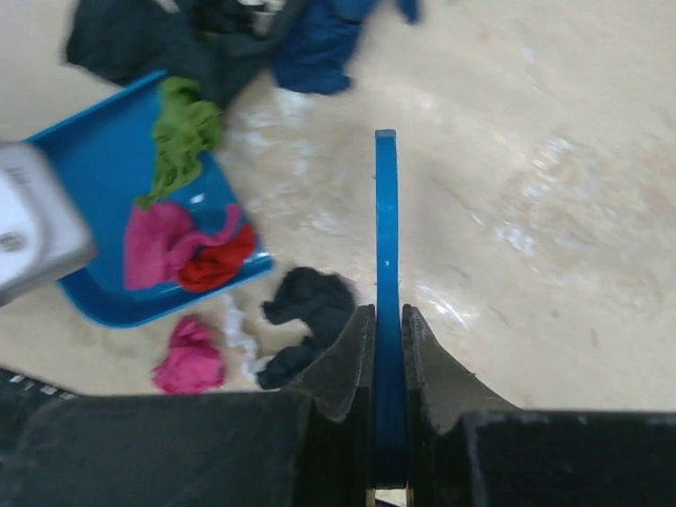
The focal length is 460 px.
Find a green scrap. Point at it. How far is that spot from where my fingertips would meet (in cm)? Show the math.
Where the fingertips would meet: at (388, 341), depth: about 14.8 cm
Green scrap: at (188, 132), depth: about 23.8 cm
Forward = object depth - fingertip depth = 23.8 - 14.8 = 9.0 cm
Right of the fingertips: about -10.5 cm
Down from the fingertips: about -9.3 cm
Total distance = sqrt(forward^2 + right^2 + down^2) = sqrt(9.0^2 + (-10.5)^2 + (-9.3)^2) = 16.7 cm
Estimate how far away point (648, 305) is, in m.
0.314
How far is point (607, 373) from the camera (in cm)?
32.9
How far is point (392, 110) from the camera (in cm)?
26.6
